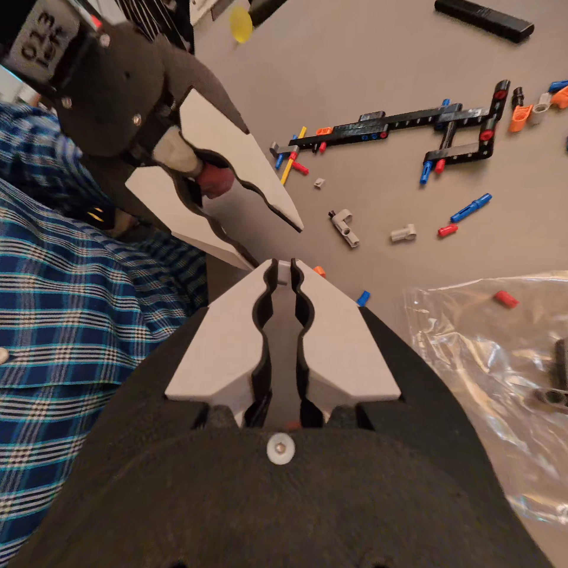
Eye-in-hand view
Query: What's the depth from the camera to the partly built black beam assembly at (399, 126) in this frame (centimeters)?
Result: 19.9cm.
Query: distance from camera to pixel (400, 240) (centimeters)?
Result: 17.0cm.
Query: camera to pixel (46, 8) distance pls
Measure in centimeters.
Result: 10.7cm.
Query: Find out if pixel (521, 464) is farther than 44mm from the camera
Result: Yes.
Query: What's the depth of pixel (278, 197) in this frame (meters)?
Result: 0.148m.
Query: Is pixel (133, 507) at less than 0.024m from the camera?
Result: No.
